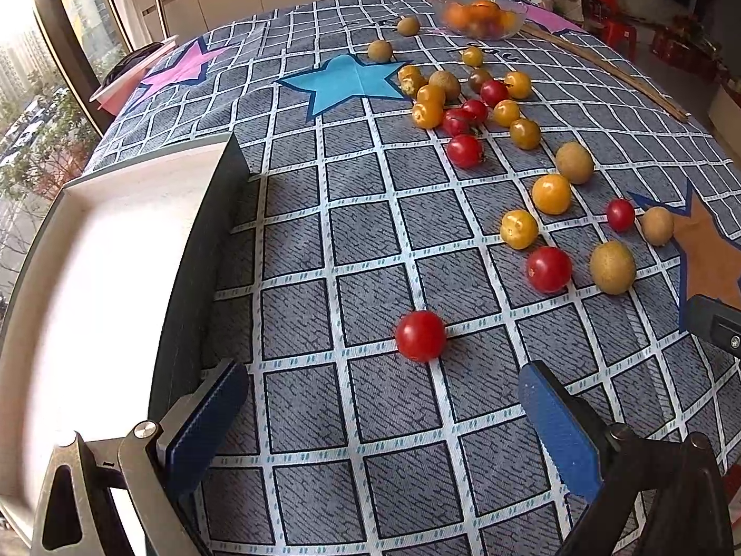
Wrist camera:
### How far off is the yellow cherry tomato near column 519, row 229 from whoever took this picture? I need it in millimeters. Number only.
150

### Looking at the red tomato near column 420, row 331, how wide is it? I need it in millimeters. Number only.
21

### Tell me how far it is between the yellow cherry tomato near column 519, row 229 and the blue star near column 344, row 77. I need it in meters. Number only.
0.228

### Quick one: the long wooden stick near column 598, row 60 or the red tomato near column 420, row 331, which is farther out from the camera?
long wooden stick

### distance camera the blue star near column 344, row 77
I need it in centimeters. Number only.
27.1

